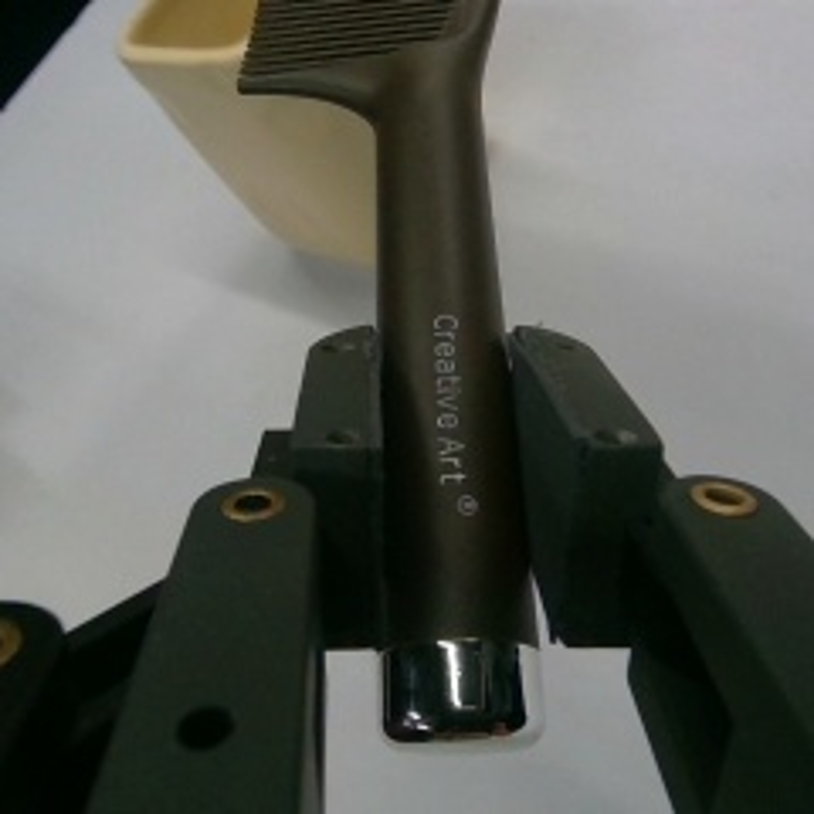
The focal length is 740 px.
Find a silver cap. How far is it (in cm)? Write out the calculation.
Position in the image: (459, 683)
Edges: (384, 691), (537, 691)
Span in the image = 537 − 384 = 153 px
Physical span ≈ 1.6 cm
Depth = focal length × physical span ÷ span in the image = 740 × 1.6 ÷ 153 = 7.7 cm
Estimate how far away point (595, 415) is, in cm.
7.5
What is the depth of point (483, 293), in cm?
9.7
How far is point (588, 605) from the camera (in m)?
0.077
